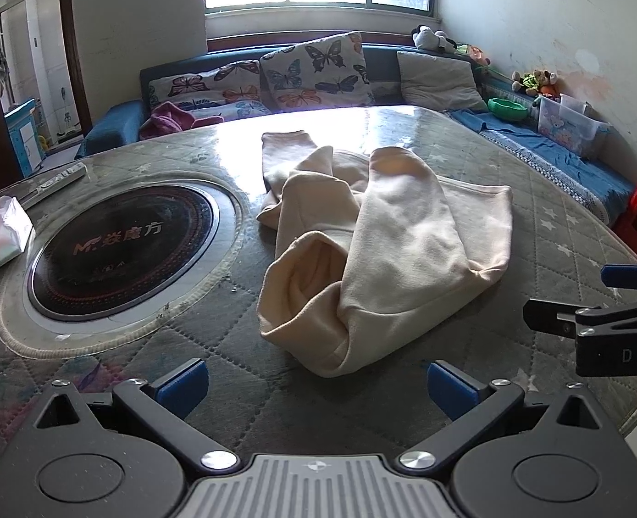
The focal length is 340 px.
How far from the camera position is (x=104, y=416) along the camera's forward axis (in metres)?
0.077

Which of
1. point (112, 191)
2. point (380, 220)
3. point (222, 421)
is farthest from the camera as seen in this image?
point (112, 191)

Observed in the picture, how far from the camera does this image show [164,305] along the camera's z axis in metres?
0.253

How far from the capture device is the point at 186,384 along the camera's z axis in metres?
0.116

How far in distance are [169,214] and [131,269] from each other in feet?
0.310

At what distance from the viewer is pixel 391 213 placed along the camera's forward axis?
301 millimetres

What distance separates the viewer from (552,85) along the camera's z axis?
1610 mm

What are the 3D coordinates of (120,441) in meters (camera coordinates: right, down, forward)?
(-0.044, 0.040, 0.058)

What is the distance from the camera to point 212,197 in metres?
0.387

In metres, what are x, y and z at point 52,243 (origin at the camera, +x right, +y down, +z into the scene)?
(-0.325, -0.025, 0.324)

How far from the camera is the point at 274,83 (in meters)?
1.679

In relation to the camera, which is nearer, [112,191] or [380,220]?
[380,220]

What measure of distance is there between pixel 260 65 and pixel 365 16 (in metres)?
1.342

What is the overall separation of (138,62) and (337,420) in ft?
6.858

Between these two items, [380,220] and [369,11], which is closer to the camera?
[380,220]

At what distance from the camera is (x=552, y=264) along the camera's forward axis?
0.944 ft

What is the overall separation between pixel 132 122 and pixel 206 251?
131.6 centimetres

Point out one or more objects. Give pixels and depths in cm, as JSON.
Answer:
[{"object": "cream garment", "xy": [375, 242], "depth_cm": 25.5}, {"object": "round black cooktop", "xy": [124, 250], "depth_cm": 31.0}, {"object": "quilted table", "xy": [207, 351], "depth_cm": 21.7}, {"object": "remote", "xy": [62, 177], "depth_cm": 43.5}]
